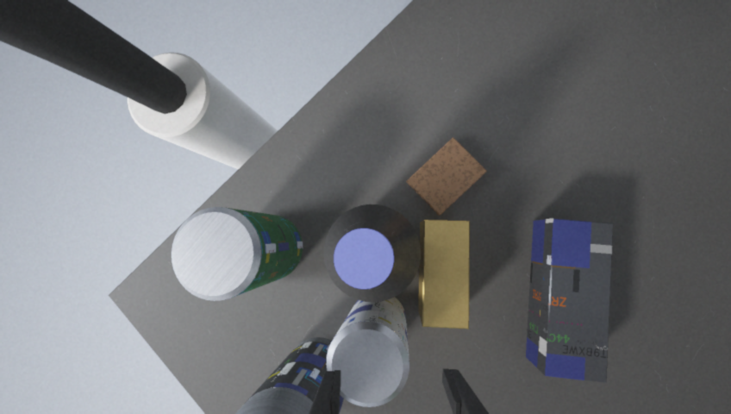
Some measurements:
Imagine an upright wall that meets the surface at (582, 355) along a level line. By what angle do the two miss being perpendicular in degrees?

0

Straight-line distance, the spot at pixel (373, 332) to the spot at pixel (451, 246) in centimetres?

11

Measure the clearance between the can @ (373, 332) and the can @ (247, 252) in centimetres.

7

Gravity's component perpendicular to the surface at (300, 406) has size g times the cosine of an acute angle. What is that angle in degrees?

89

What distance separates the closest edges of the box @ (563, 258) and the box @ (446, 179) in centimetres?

6

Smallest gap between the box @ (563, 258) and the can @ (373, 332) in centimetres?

11

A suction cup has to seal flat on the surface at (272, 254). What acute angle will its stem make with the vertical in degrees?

90

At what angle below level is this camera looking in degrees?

83

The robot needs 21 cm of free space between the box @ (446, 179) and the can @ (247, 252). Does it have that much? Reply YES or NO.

NO

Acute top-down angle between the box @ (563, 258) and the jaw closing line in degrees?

85

